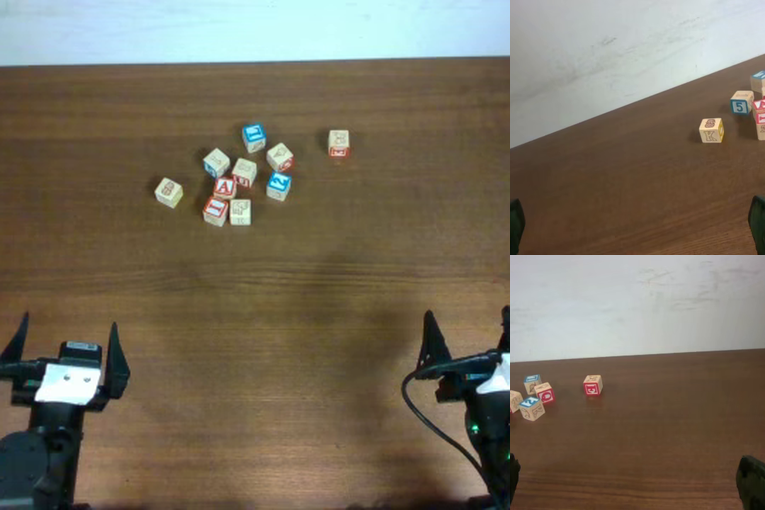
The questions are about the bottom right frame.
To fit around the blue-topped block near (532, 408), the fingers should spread 1.6 inches.
